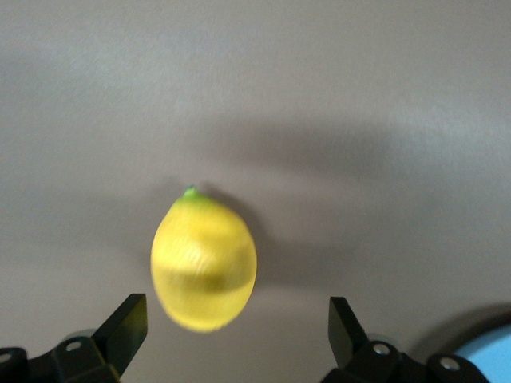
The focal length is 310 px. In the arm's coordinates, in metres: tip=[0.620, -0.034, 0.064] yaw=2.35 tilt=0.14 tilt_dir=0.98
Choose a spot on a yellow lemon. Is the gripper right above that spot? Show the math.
Yellow lemon: pixel (204, 263)
Going straight down, the gripper lands at: (239, 291)
Offset right in the picture ≈ -0.019 m
Offset up in the picture ≈ 0.022 m
Picture right, in the arm's axes = (cos(yaw), sin(yaw)) = (cos(2.35), sin(2.35)) = (-0.703, 0.711)
Picture up, in the arm's axes = (-sin(yaw), cos(yaw)) = (-0.711, -0.703)
Move = offset right × picture right + offset up × picture up = -0.019 × (-0.703, 0.711) + 0.022 × (-0.711, -0.703) = (-0.002, -0.029) m
Goal = tip + move = (0.620, -0.034) + (-0.002, -0.029) = (0.618, -0.063) m
Distance to move = √((-0.002)² + (-0.029)²) = 0.029 m
Lined up (within 0.02 m)? 0.029 ≥ 0.02, so no
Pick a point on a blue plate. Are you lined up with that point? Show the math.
Blue plate: pixel (491, 358)
Going straight down, the gripper lands at: (239, 291)
Offset right in the picture ≈ 0.201 m
Offset up in the picture ≈ -0.095 m
Picture right, in the arm's axes = (cos(yaw), sin(yaw)) = (cos(2.35), sin(2.35)) = (-0.703, 0.711)
Picture up, in the arm's axes = (-sin(yaw), cos(yaw)) = (-0.711, -0.703)
Move = offset right × picture right + offset up × picture up = 0.201 × (-0.703, 0.711) + (-0.095) × (-0.711, -0.703) = (-0.074, 0.210) m
Goal = tip + move = (0.620, -0.034) + (-0.074, 0.210) = (0.546, 0.176) m
Distance to move = √((-0.074)² + 0.210²) = 0.223 m
Lined up (within 0.02 m)? 0.223 ≥ 0.02, so no
